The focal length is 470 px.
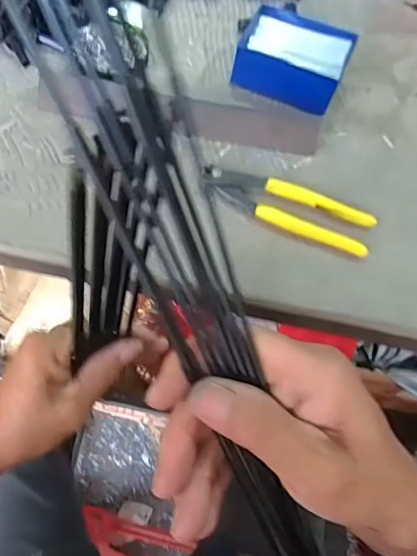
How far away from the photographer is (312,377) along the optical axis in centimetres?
17.2

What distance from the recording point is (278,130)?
493 mm

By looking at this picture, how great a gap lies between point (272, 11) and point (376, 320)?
1.156ft

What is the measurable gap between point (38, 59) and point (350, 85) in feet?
1.129

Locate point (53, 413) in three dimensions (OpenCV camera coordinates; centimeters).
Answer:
(-8.9, 7.8, 25.5)

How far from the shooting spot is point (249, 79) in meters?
0.526

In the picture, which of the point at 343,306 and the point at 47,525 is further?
the point at 47,525

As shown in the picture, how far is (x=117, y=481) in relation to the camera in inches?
41.25

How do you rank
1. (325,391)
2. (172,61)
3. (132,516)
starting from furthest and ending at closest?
1. (132,516)
2. (172,61)
3. (325,391)

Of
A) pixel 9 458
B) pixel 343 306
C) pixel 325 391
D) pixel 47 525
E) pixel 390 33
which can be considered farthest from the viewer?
pixel 390 33

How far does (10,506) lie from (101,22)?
54.4 centimetres

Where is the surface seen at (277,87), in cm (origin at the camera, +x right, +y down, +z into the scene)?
(7.0, -20.1, 52.5)

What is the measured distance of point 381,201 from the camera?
490 mm

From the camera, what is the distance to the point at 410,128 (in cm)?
54.5

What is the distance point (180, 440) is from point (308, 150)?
39.8 cm

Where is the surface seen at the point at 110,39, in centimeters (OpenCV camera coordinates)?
(-11.0, -26.2, 53.3)

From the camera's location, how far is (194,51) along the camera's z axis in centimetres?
55.5

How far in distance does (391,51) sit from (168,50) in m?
0.266

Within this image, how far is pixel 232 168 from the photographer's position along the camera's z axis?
1.543 ft

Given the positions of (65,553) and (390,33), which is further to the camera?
(390,33)

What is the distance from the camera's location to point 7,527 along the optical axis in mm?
464

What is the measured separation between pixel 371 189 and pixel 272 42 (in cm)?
18.8

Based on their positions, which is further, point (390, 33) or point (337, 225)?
point (390, 33)
